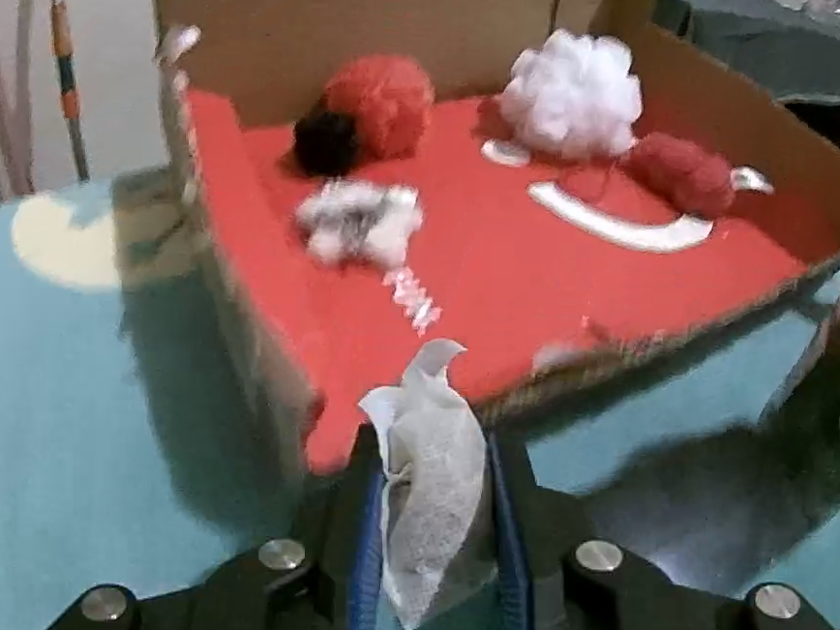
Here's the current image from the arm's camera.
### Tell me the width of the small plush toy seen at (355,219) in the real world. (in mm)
58

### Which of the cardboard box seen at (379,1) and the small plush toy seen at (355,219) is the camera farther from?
cardboard box

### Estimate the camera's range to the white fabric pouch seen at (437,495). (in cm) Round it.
11

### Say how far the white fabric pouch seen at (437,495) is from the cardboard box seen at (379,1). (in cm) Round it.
32

